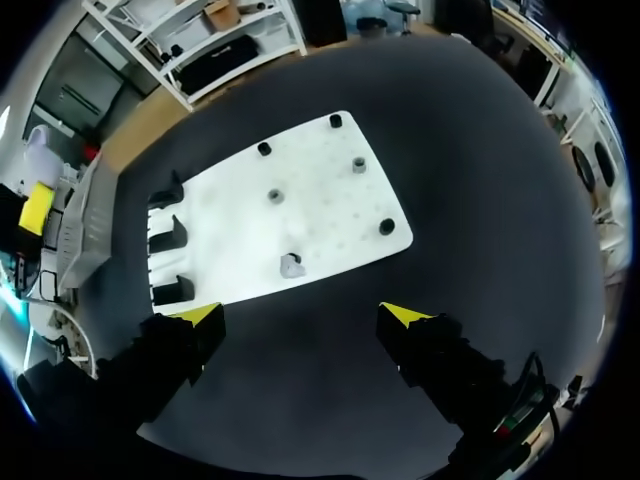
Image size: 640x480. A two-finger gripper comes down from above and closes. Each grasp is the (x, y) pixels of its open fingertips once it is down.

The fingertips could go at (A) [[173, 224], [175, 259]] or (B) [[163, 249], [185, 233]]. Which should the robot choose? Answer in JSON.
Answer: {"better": "A", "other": "too_narrow"}

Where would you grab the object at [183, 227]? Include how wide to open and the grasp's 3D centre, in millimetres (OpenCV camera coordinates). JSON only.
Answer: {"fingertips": [[168, 223], [178, 263]], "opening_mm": 58, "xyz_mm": [-156, 11, 209]}

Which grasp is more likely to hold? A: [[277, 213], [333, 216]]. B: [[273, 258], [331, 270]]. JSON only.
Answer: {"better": "B", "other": "misses"}

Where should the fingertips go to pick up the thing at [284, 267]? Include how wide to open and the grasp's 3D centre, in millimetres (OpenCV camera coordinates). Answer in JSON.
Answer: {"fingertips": [[291, 293], [305, 246]], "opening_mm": 39, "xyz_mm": [-7, 29, 166]}

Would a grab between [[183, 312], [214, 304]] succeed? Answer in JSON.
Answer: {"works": false, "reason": "slips"}

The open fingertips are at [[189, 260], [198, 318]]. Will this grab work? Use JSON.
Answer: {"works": true}

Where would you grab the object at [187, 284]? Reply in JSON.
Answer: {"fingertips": [[178, 295], [211, 281]]}

